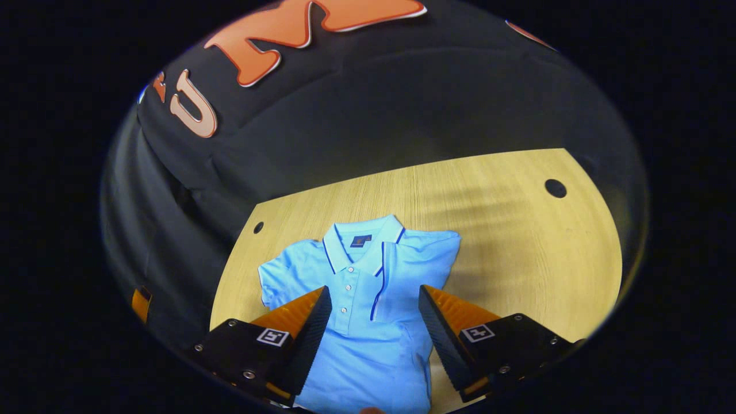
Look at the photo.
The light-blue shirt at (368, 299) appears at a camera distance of 25.2cm.
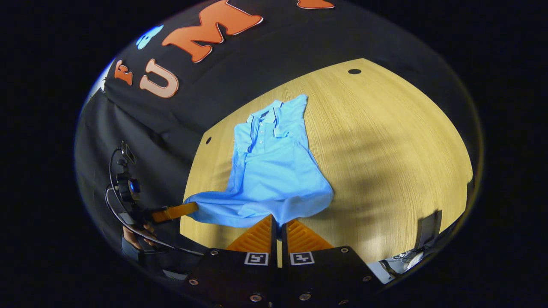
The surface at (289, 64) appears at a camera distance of 44.8cm.
